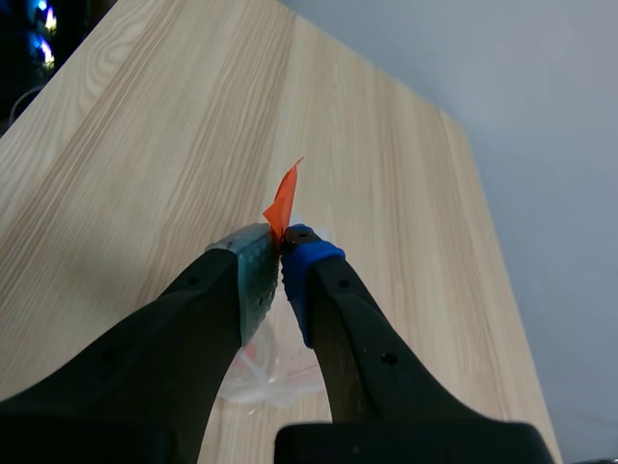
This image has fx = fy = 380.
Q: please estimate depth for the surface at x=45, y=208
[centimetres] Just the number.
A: 25.9
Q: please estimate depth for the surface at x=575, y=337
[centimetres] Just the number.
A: 80.9
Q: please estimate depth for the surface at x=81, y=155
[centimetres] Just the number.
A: 29.4
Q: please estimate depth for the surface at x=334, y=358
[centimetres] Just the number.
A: 8.1
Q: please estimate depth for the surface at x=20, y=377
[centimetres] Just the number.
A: 20.8
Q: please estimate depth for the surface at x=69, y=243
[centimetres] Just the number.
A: 25.6
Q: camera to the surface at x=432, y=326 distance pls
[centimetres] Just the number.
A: 41.0
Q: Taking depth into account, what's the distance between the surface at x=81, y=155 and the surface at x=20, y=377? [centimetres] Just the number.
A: 16.6
